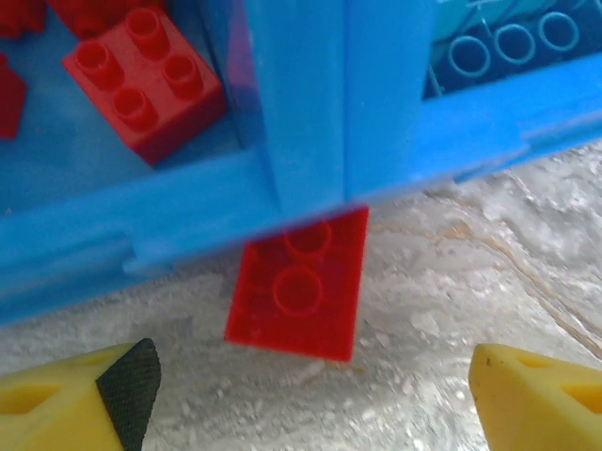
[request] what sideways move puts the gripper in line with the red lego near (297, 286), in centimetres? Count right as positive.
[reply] -0.4
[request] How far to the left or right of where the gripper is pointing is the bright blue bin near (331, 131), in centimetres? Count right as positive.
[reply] 0.3
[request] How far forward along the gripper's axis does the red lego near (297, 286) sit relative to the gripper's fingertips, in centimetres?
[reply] 1.3
